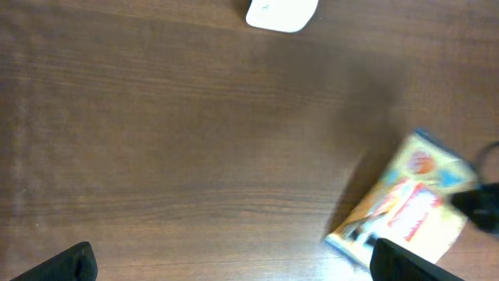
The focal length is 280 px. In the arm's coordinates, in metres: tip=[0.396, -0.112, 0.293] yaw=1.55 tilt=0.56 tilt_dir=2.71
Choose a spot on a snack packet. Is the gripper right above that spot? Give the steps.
Snack packet: at (405, 212)
Spot straight below the gripper: (180, 191)
Gap right in the image ≈ 0.327 m
Gap up in the image ≈ -0.029 m
Image right, in the arm's axes = (cos(yaw), sin(yaw)) = (cos(1.55), sin(1.55)) = (0.021, 1.000)
Image up, in the arm's axes = (-sin(yaw), cos(yaw)) = (-1.000, 0.021)
Move = gap right × image right + gap up × image up = 0.327 × (0.021, 1.000) + (-0.029) × (-1.000, 0.021) = (0.036, 0.326) m
Target = tip + move = (0.396, -0.112) + (0.036, 0.326) = (0.432, 0.214) m
Length of the move = √(0.036² + 0.326²) = 0.328 m
Lined up (within 0.02 m)? 0.328 ≥ 0.02, so no
